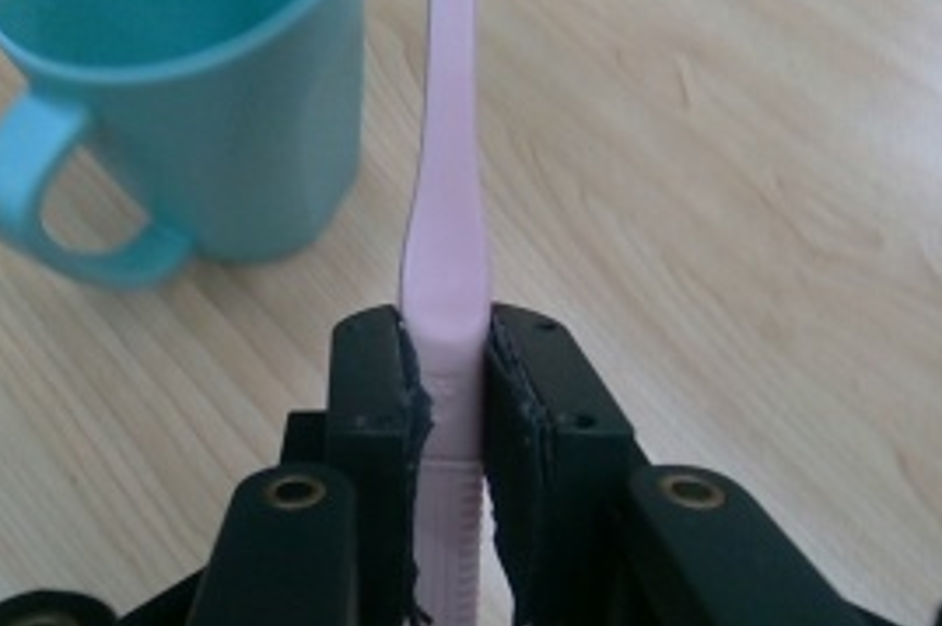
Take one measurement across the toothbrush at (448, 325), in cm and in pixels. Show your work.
Real span ≈ 1.0 cm
Endpoints: (403, 324), (487, 326)
Apparent span = √((487 - 403)² + (326 - 324)²) = 84 px
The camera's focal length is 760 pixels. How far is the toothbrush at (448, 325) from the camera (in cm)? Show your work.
Distance from the camera = focal length × real span / apparent span = 760 × 1.0 / 84 = 9.0 cm
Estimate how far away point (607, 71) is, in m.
0.263
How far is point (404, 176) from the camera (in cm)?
25.3
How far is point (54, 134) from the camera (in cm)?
15.6
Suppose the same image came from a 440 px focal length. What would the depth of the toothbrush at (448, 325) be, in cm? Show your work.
Distance from the camera = focal length × real span / apparent span = 440 × 1.0 / 84 = 5.2 cm
